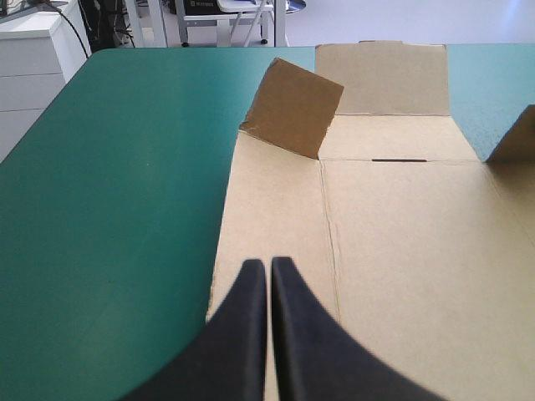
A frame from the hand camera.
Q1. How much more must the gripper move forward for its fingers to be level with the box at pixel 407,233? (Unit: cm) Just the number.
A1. 24.2

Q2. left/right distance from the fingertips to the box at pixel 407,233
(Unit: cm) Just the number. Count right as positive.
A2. 13.4

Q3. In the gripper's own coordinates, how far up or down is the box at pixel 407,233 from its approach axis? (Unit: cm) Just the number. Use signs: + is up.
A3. -11.2

